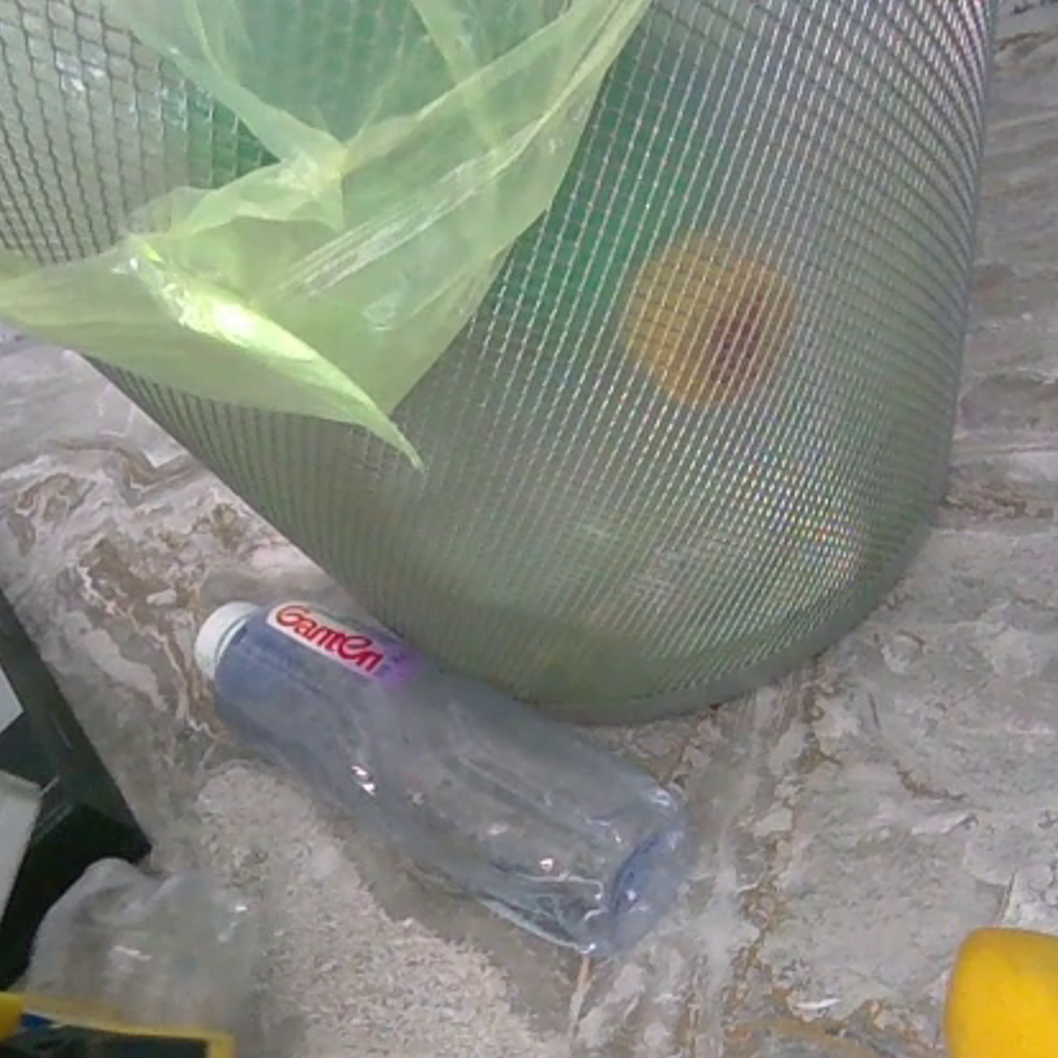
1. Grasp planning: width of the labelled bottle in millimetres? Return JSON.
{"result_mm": 53}
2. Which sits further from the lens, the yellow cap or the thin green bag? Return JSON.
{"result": "yellow cap"}
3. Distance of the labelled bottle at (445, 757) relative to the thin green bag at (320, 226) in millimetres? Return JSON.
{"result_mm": 173}
